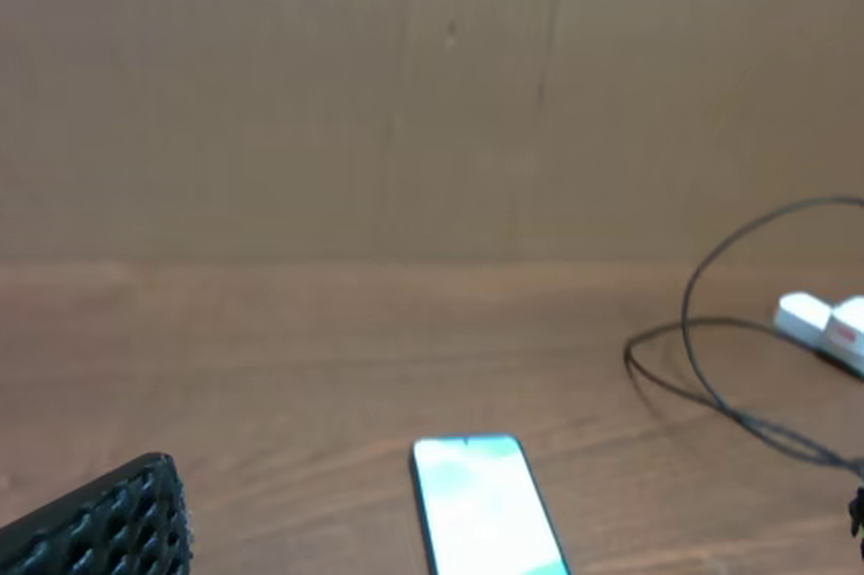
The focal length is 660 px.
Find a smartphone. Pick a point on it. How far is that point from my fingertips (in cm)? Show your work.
Where the fingertips would meet: pixel (497, 489), depth: about 9.5 cm
Smartphone: pixel (499, 569), depth: about 36.2 cm
Ahead = object depth - fingertip depth = 36.2 - 9.5 = 26.7 cm
Right of the fingertips: about -0.2 cm
Down from the fingertips: about 13.9 cm
Straight-line distance = sqrt(ahead^2 + right^2 + down^2) = sqrt(26.7^2 + (-0.2)^2 + 13.9^2) = 30.1 cm
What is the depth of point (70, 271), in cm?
55.3
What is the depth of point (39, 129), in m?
0.52
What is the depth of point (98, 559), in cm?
7.3
